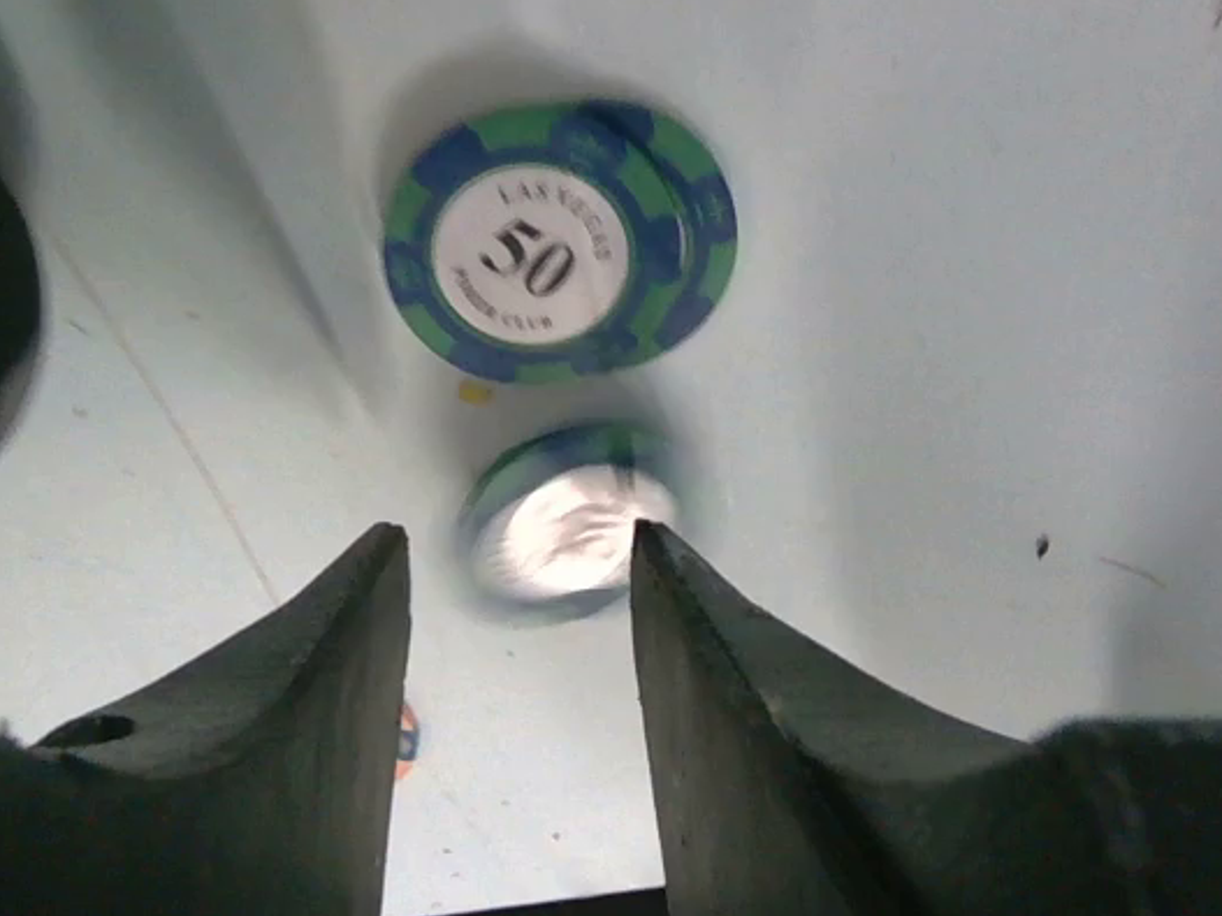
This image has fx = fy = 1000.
Query: the green-and-blue poker chip at (559, 219), width
Result: roughly 4.7 centimeters
Query: Quick one: depth of the green-and-blue poker chip at (559, 219)?
Result: roughly 13.0 centimeters
